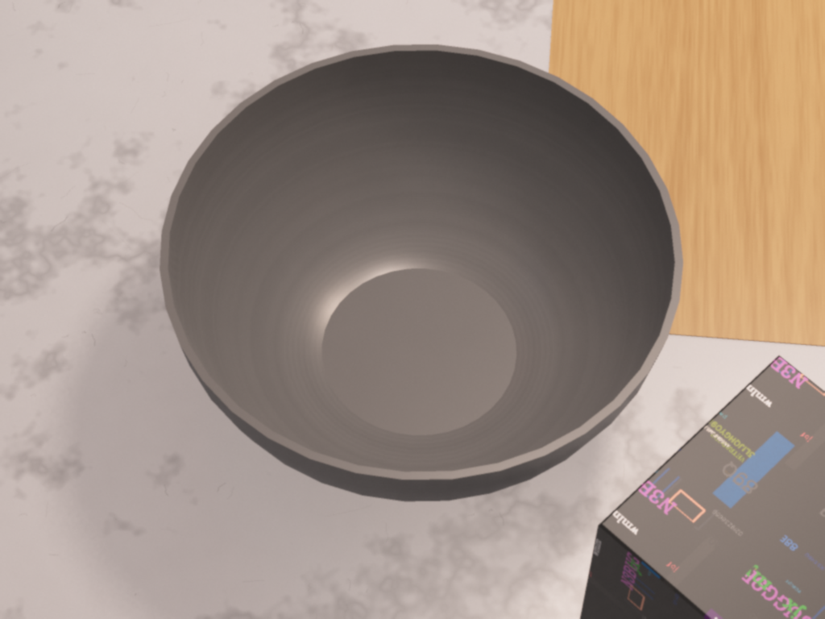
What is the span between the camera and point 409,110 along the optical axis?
80.3 centimetres

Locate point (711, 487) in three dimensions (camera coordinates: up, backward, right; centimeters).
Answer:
(-4.7, -54.1, 7.9)

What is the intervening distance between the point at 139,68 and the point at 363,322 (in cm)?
16.2

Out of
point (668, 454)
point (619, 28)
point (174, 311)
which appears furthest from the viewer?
point (619, 28)

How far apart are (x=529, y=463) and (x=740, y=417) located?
5.86 inches

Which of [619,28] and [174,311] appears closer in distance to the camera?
[174,311]

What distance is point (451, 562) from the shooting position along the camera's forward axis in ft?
2.47

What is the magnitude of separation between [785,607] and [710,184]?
13.61 inches

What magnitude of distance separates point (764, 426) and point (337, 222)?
0.30 m

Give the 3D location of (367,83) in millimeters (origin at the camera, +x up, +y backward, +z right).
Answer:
(87, -793, -17)

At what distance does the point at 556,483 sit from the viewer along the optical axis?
770 mm

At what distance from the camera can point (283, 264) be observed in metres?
0.80

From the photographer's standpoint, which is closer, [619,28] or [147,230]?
[147,230]

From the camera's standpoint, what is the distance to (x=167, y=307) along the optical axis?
0.72 metres

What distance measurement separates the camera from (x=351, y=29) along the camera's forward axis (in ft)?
2.91

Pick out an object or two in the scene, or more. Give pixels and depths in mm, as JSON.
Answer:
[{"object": "bowl", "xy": [420, 270], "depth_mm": 814}]

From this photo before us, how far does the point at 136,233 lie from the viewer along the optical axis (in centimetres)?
82.8

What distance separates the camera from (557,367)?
30.91 inches
